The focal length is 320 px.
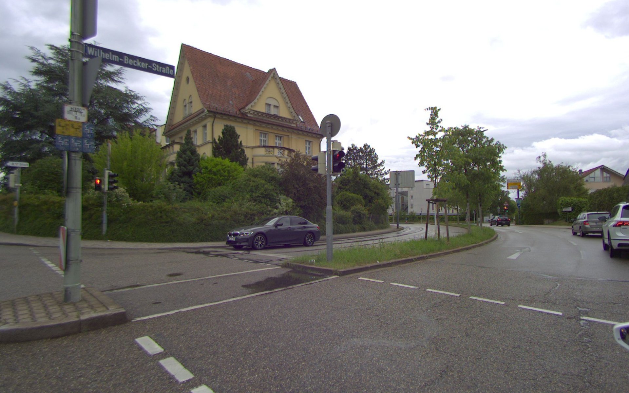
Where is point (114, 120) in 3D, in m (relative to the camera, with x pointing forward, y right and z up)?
(27.50, -17.28, 6.43)

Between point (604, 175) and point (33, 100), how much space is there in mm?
103518

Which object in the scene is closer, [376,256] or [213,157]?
[376,256]

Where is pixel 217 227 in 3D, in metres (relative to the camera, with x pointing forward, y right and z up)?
(17.01, -5.23, -1.45)

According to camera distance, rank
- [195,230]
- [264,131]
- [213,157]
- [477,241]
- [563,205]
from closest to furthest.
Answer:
1. [477,241]
2. [195,230]
3. [213,157]
4. [264,131]
5. [563,205]

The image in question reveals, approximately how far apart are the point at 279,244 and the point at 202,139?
20.0m

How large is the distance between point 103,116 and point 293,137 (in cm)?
1771

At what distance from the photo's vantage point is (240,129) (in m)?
31.1

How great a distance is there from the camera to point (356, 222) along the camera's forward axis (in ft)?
96.1

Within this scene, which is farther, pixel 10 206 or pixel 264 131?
pixel 264 131

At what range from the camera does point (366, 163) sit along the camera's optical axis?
2615 inches

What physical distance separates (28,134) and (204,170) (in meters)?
14.4

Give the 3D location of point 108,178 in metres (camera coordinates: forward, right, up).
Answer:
(14.40, -9.31, 0.88)

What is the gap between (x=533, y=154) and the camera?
1947 inches

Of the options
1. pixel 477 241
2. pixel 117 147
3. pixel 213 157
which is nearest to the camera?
pixel 477 241

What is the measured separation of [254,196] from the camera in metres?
21.3

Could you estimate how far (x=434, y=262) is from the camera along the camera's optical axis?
27.2 feet

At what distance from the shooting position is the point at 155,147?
1953 centimetres

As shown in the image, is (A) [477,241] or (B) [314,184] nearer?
(A) [477,241]

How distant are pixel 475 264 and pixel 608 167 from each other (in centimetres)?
9250

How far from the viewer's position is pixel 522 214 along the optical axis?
1947 inches

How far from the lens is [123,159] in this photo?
18.4 m

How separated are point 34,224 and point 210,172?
10343 mm
